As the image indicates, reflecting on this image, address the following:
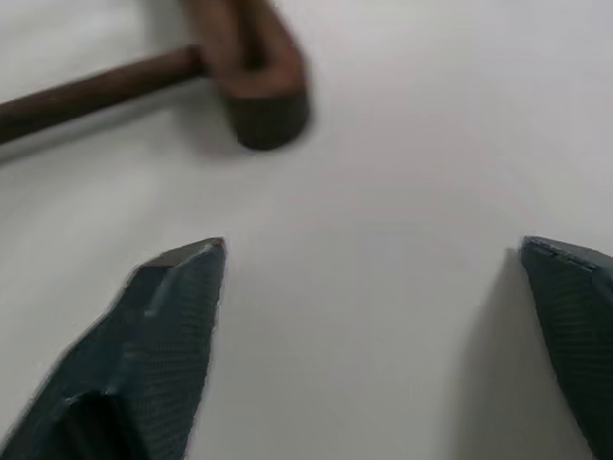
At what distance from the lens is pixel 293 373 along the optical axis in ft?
0.313

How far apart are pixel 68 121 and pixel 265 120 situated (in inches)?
2.16

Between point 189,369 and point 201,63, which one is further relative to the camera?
point 201,63

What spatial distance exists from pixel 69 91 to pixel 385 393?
10.7 cm

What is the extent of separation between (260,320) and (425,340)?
0.036m

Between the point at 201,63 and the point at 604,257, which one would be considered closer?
the point at 604,257

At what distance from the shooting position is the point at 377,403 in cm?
9.2

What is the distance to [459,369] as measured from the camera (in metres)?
0.094

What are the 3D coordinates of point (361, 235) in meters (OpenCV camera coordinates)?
(0.013, 0.001, 0.110)

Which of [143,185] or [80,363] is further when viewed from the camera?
[143,185]

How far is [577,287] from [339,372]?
48 mm

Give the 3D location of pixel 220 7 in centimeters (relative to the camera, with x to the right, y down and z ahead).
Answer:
(-2.4, -6.2, 12.7)

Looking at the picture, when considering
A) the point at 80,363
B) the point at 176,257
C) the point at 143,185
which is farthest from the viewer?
the point at 143,185

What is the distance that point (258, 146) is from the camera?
0.411ft

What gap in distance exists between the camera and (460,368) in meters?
0.094

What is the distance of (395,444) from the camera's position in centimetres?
8.8

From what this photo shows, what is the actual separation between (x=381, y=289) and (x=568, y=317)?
0.125ft

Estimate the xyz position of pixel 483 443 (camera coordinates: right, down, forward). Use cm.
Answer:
(3.4, 4.1, 8.7)

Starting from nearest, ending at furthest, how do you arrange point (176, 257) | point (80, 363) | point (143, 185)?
point (80, 363), point (176, 257), point (143, 185)

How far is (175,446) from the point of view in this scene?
74mm

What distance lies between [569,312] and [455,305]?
0.025 meters

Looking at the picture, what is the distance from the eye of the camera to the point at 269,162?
0.407ft

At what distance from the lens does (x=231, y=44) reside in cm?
12.1
